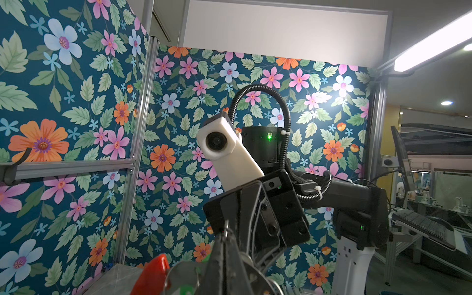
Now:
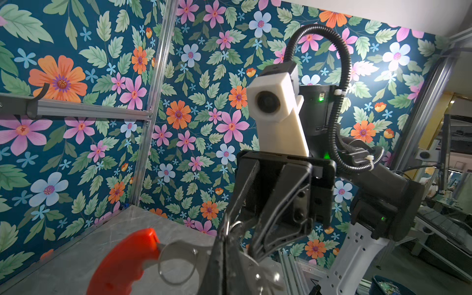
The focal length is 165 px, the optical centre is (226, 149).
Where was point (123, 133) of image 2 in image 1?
[106, 185]
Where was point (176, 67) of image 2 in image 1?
[157, 115]
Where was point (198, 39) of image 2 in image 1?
[176, 89]
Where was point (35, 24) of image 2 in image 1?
[20, 95]
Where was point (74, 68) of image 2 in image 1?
[56, 129]
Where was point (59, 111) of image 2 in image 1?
[39, 173]
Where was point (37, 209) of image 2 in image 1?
[4, 289]
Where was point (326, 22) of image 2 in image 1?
[282, 65]
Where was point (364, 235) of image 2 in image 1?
[351, 248]
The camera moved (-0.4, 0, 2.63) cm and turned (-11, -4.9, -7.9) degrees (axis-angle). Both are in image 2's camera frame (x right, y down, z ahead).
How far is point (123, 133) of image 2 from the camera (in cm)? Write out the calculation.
In image 1: (106, 185)
Lens distortion: small
With the camera's turn undone = (106, 185) rotated by (11, 4.9, 7.9) degrees = (126, 137)
Disparity in y = 137 - 133 = 4 px, too small to triangulate
Depth by eye: about 64.4 cm
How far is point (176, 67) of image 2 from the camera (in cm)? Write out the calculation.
In image 1: (157, 115)
Lens distortion: small, but non-square pixels can throw off triangulation
Depth by eye: about 72.3 cm
